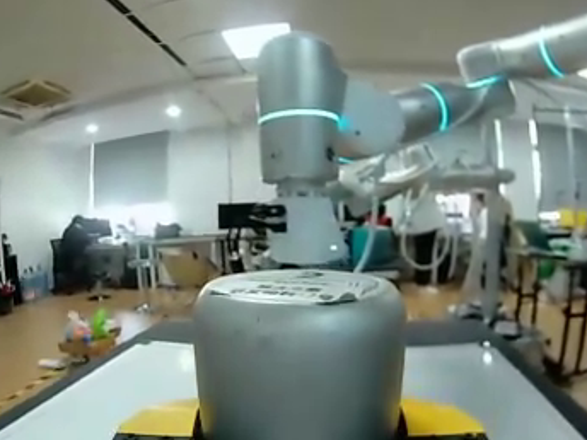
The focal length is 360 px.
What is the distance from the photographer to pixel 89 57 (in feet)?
9.288

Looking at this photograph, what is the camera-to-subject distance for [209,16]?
255.8 centimetres

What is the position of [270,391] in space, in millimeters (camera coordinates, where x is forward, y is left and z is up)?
(65, 5, -33)

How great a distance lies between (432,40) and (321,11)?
1151mm

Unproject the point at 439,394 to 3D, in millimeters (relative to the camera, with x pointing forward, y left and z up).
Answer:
(360, -169, -201)

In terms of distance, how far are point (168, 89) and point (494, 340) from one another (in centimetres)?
420.6

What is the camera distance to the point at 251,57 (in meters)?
3.400

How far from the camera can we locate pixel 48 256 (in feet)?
14.753

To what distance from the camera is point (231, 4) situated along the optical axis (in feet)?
7.916

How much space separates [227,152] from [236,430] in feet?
17.083

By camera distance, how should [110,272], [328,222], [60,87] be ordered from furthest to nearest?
1. [110,272]
2. [60,87]
3. [328,222]

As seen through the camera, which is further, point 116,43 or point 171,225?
point 171,225

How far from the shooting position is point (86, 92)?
11.965 ft

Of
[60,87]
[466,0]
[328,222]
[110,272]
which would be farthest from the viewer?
[110,272]

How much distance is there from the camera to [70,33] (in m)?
2.326

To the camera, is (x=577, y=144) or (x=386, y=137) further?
(x=577, y=144)

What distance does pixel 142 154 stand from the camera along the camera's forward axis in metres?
5.016

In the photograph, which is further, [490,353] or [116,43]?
[116,43]

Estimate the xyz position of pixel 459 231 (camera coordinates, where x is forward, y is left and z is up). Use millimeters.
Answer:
(4436, -2199, -121)

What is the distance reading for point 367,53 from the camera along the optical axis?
11.139ft

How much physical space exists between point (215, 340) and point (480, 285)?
2275mm

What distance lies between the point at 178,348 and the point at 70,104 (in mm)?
4685

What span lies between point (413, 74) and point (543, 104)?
6.551 ft
